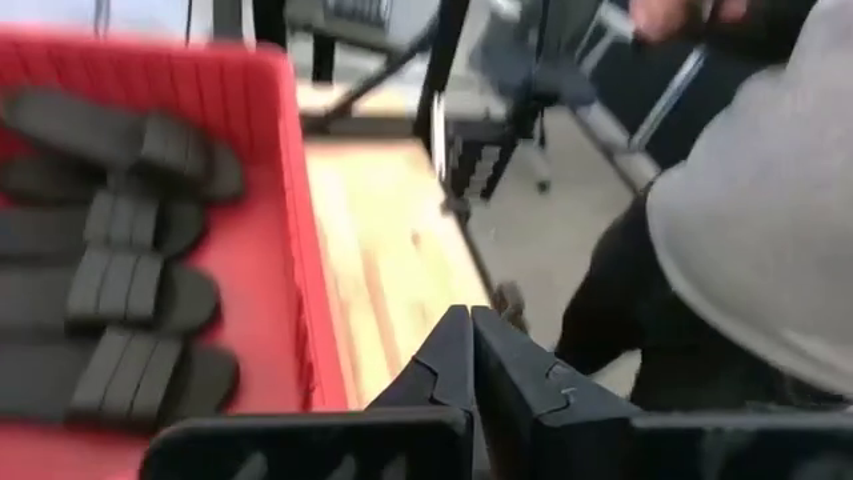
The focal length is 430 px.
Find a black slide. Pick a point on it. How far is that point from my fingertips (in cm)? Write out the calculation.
Where the fingertips would meet: at (470, 319), depth ≈ 11.0 cm
Black slide: at (128, 380), depth ≈ 42.3 cm
Forward = object depth − fingertip depth = 42.3 − 11.0 = 31.3 cm
Right of the fingertips ≈ -30.9 cm
Down from the fingertips ≈ 11.6 cm
Straight-line distance = √(forward² + right² + down²) = √(31.3² + (-30.9)² + 11.6²) = 45.5 cm
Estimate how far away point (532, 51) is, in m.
2.139
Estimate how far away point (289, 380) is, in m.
0.511
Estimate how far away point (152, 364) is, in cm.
44.0
